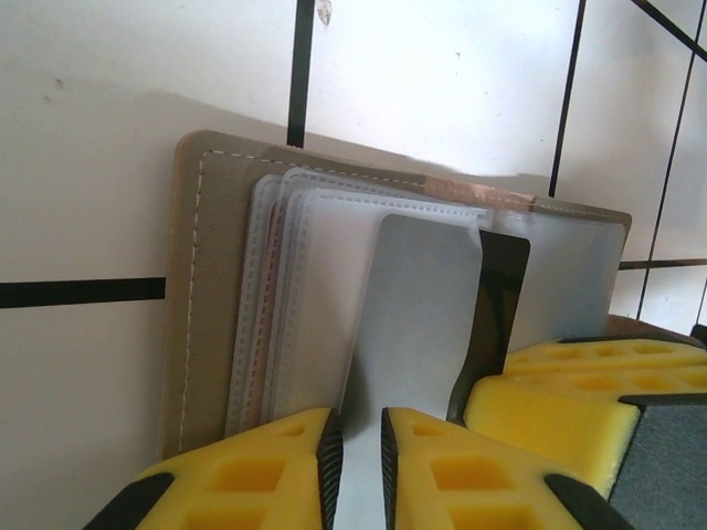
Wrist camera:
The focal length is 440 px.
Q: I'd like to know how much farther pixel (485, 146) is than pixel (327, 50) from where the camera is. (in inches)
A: 1.3
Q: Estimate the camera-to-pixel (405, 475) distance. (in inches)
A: 2.5
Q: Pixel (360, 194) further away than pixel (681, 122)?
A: No.
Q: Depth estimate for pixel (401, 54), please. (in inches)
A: 3.9
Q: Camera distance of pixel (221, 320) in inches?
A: 3.0
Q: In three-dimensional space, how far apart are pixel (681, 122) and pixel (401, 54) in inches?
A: 6.9
